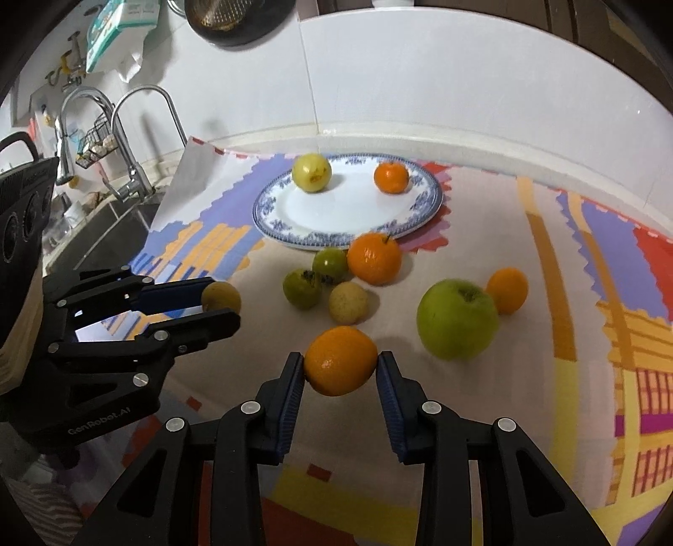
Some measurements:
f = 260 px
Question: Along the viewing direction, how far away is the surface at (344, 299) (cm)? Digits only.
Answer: 16.8

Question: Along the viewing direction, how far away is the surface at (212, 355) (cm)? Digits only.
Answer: 17.5

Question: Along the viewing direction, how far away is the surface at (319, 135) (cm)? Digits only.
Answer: 36.1

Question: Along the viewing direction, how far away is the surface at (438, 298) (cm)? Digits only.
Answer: 13.6

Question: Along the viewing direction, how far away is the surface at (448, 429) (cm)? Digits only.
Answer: 6.2

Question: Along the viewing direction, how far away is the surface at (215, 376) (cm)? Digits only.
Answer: 16.4

